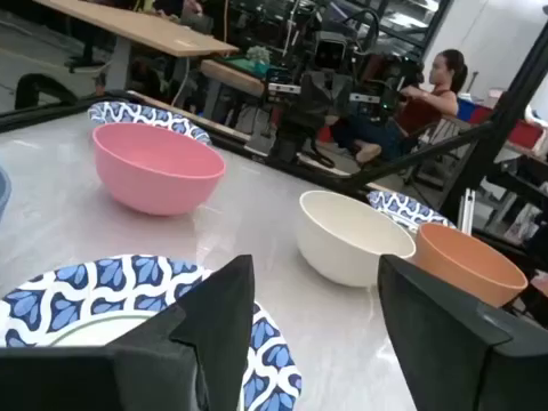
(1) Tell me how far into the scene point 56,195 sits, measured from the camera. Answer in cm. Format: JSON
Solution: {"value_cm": 43.0}
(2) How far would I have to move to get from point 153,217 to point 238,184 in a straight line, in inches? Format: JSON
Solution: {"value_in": 8.4}
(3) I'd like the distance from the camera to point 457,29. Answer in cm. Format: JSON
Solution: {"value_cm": 331.2}
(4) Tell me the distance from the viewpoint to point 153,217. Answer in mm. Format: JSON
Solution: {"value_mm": 463}
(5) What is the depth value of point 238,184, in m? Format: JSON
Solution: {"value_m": 0.652}
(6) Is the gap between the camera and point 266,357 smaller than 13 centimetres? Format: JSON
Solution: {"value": false}
